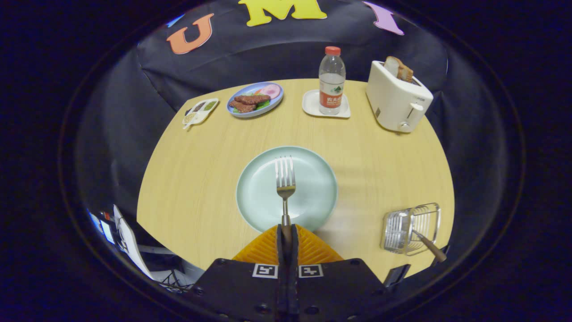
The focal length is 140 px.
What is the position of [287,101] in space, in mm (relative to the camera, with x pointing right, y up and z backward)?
(-9, 240, -441)

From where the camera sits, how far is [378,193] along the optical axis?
265mm

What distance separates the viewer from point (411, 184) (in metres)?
0.258

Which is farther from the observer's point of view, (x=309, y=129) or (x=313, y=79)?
(x=313, y=79)

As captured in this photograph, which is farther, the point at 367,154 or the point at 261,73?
the point at 261,73

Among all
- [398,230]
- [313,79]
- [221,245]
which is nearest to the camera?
[398,230]

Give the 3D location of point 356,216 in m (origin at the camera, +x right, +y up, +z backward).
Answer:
(0.133, -0.121, -0.251)

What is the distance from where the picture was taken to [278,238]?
10.4 centimetres

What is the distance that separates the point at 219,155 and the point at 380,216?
0.436 meters

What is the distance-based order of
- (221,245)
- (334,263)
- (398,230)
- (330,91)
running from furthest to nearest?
(330,91)
(221,245)
(398,230)
(334,263)

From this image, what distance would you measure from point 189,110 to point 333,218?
75.0cm

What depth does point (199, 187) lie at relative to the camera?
323 mm

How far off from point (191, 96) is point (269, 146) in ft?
2.518

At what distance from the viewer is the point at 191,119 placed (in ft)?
1.472

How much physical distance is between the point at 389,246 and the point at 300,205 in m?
0.217

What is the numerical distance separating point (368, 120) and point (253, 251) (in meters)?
0.442

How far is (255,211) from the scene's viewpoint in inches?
10.81

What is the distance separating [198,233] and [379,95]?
624 millimetres

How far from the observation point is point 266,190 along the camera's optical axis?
0.297 meters

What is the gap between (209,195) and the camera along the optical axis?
1.017 feet

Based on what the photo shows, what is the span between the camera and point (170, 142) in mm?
440

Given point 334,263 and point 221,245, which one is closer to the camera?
point 334,263

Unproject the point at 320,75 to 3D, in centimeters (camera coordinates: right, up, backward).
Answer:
(6.9, 23.1, -26.2)
